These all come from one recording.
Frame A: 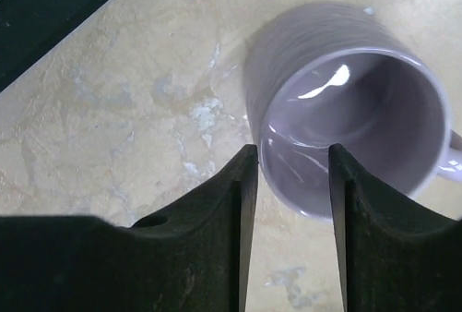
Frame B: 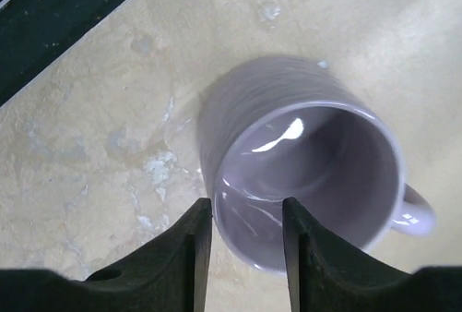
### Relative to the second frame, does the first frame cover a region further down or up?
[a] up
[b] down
[b] down

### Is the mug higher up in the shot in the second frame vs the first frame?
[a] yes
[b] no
[b] no

